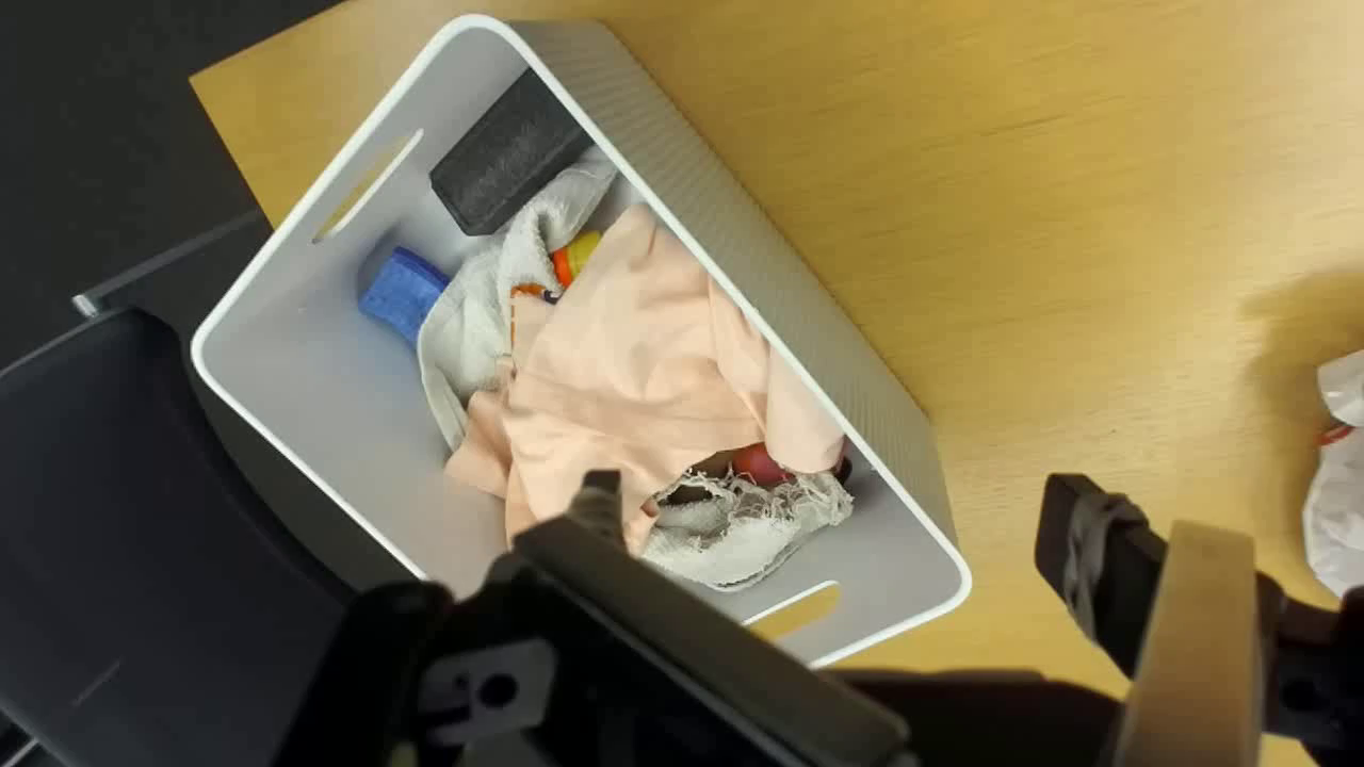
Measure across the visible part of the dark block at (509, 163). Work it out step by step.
Physical size ≈ 5.6 cm
Edges: (475, 124), (535, 194)
Apparent size = √((535 - 475)² + (194 - 124)²) = 92 px
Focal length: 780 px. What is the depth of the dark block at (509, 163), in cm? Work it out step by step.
Distance = focal length × physical size / apparent size = 780 × 5.6 / 92 = 47.5 cm
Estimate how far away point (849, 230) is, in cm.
50.5
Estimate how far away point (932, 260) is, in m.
0.502
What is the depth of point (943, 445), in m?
0.565
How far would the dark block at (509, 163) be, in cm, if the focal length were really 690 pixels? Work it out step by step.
Distance = focal length × physical size / apparent size = 690 × 5.6 / 92 = 42.0 cm
